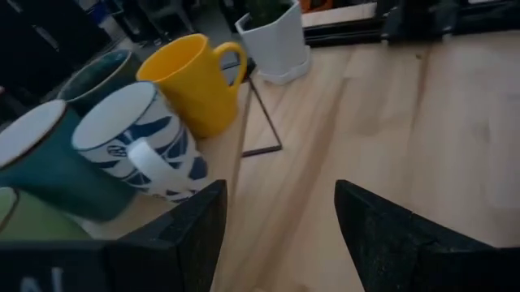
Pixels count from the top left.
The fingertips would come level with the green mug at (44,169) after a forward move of 4.4 inches.
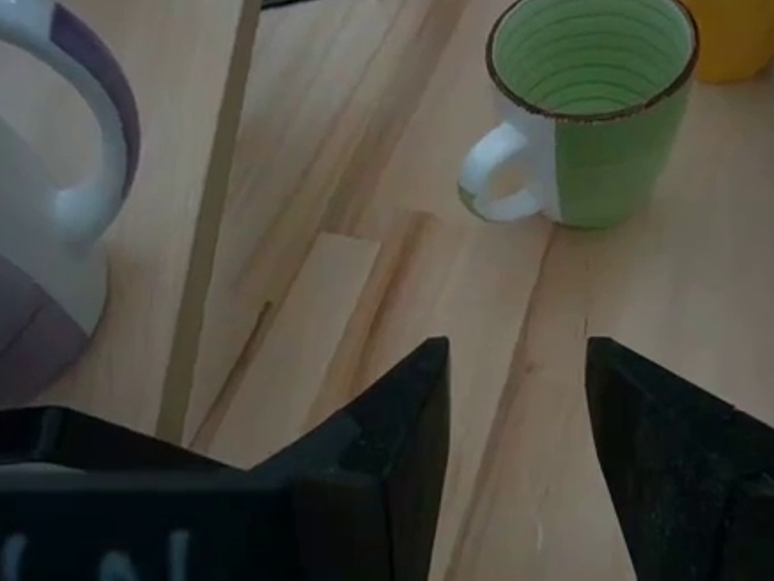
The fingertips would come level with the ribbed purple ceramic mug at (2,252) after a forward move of 0.6 inches.
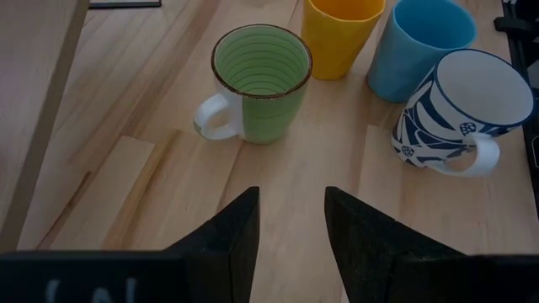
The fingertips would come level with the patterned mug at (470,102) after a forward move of 6.4 inches.
